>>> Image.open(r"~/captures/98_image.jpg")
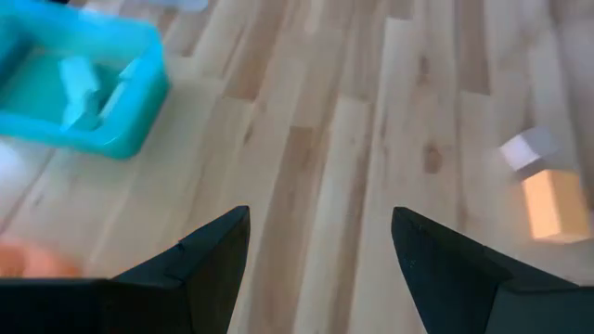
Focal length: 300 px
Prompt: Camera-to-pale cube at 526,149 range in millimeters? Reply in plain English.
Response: Somewhere near 290 mm.

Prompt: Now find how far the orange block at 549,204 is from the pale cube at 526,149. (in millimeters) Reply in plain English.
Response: Just about 55 mm.

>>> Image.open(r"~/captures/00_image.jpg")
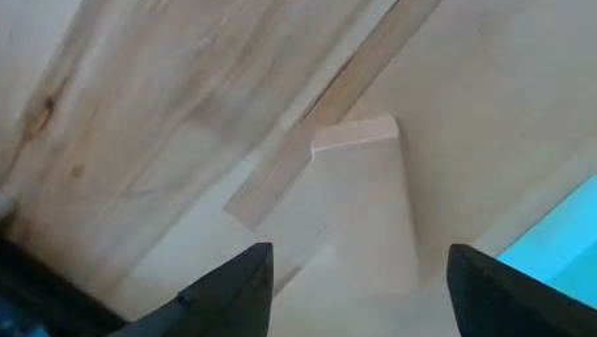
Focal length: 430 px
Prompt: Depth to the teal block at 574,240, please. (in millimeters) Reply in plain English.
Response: Close to 148 mm.

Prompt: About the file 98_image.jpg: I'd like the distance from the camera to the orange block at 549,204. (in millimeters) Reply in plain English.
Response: Estimated at 270 mm.

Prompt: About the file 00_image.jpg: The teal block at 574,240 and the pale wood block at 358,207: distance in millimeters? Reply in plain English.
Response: ~81 mm

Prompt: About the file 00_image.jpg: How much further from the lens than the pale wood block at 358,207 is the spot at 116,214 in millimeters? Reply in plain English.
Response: Roughly 50 mm farther from the camera.

